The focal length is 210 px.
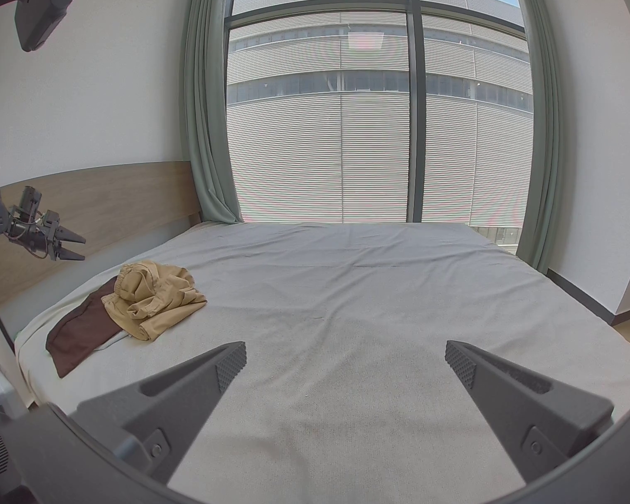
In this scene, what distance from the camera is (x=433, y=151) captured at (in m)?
1.210

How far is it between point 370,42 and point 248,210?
5.091 ft

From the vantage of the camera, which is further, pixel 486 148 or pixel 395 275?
pixel 486 148

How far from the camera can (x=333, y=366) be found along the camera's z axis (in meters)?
0.398

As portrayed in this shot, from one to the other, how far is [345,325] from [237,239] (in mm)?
885

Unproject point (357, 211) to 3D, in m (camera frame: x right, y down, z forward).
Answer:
(0.308, -0.297, 1.544)

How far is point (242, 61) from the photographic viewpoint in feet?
4.120

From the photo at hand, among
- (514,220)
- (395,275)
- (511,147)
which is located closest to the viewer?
(395,275)

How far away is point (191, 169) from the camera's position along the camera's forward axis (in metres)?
1.467

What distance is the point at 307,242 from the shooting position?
1111 millimetres

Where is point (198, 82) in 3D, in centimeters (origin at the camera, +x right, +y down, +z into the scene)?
(-87.0, -116.1, 117.0)

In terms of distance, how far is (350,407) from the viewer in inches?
12.25

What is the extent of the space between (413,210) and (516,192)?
2.821 ft

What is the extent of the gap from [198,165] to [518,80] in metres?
2.462

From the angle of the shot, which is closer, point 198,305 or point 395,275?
point 198,305

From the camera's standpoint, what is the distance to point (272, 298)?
0.642 metres

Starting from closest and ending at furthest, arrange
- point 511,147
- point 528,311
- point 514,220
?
point 528,311, point 511,147, point 514,220

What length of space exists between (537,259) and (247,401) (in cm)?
193.6

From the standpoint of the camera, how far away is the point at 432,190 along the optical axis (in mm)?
1300

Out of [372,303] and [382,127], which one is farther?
[382,127]

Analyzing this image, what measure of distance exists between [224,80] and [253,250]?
4.260ft

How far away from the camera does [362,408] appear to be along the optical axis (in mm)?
306

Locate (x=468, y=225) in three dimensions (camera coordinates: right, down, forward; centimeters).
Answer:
(111.6, -18.3, 132.8)
